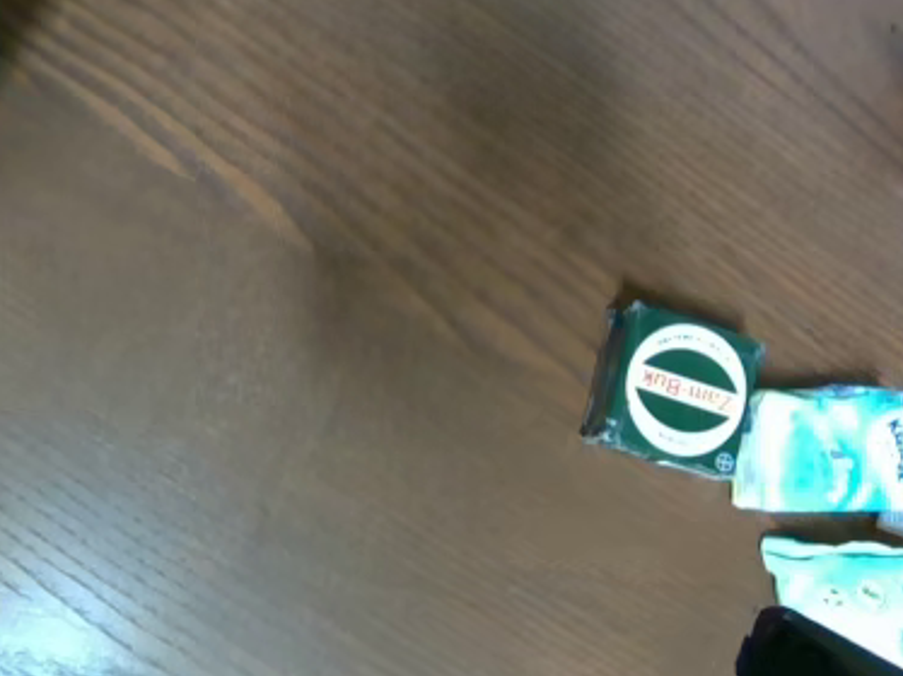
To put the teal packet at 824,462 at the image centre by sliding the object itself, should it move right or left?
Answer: left
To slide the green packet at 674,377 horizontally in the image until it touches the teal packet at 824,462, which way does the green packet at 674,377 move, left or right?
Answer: right
